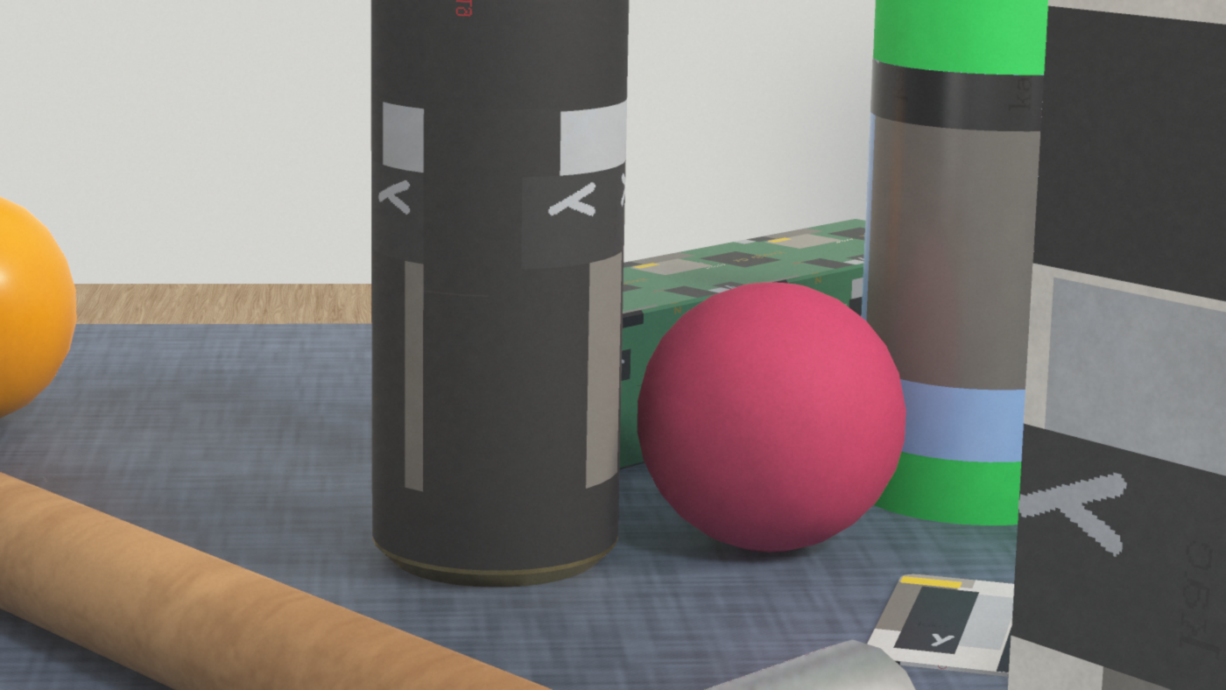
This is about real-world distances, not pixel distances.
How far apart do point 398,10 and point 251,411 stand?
7.39 inches

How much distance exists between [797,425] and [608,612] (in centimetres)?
5.5

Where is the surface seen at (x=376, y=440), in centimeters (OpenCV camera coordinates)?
(-5.0, 2.0, 52.6)

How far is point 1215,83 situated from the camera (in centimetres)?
26.6

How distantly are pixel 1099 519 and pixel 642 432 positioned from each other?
25.7 cm

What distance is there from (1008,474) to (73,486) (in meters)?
0.217

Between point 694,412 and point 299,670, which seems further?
point 694,412

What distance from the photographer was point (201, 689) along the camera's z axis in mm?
438

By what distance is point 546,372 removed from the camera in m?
0.508

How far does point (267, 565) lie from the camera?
0.532 metres

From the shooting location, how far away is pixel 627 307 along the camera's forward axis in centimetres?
60.7

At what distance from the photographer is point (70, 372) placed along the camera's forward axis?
694 millimetres

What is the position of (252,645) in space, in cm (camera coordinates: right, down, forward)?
(-6.1, 5.1, 42.6)

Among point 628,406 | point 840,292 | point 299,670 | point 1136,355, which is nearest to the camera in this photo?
point 1136,355

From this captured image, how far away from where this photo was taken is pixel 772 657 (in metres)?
0.483

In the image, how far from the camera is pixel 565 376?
511mm

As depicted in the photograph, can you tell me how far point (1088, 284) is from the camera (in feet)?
0.927

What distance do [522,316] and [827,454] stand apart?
0.232 ft

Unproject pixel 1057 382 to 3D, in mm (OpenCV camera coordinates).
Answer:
(51, 4, 288)

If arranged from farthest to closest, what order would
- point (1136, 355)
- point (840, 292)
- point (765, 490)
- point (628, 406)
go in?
point (840, 292)
point (628, 406)
point (765, 490)
point (1136, 355)

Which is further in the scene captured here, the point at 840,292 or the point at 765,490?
the point at 840,292

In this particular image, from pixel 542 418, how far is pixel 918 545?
9.8 cm
